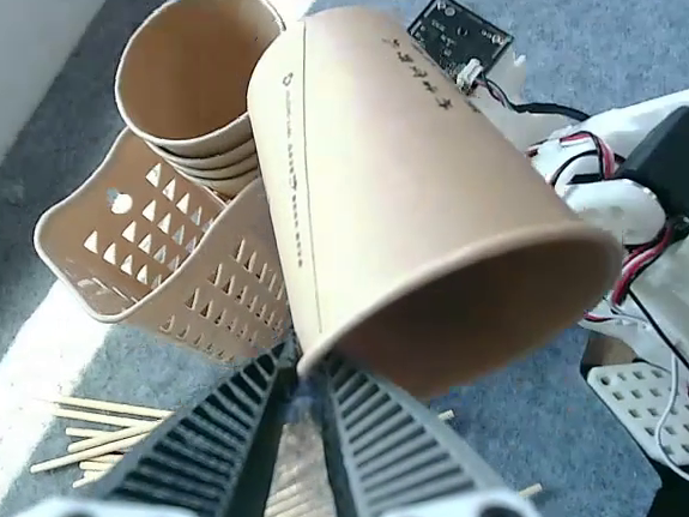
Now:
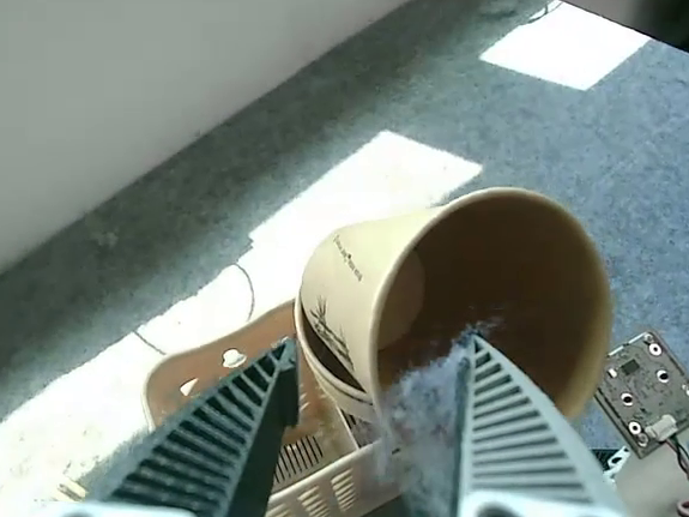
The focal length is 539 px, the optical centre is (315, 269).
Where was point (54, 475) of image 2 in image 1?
[51, 397]
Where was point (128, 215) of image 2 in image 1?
[25, 165]
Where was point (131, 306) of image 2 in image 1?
hidden
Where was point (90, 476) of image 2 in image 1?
[81, 388]
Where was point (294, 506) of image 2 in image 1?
[216, 291]
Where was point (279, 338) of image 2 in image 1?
[155, 168]
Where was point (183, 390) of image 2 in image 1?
[88, 246]
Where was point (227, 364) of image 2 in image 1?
[116, 210]
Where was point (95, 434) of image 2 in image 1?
[73, 353]
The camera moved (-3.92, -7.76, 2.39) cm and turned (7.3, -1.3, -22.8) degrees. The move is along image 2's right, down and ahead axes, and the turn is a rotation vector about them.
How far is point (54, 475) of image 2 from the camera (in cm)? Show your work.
In image 1: (51, 397)
Lens distortion: small
Without the rotation = (51, 397) rotated by (-7.3, 1.3, 22.8) degrees = (16, 355)
Shift in y = 355 - 475 = -120 px
Pixels from centre = 355 - 269 = 86 px
Depth = (focal length * move down - pixels from centre * move ahead) / shift = (539 * (-7.76) - 86 * 2.39) / (-120) = (-4182.64 - 205.54) / (-120) = -4388.18 / (-120) = 36.6 cm
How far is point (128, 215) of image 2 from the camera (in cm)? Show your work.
In image 1: (25, 165)
Lens distortion: small
Without the rotation = (25, 165) rotated by (-7.3, 1.3, 22.8) degrees = (95, 137)
Shift in y = 137 - 215 = -78 px
Pixels from centre = 137 - 269 = -132 px
Depth = (focal length * move down - pixels from centre * move ahead) / shift = (539 * (-7.76) - (-132) * 2.39) / (-78) = (-4182.64 - (-315.48)) / (-78) = -3867.16 / (-78) = 49.6 cm
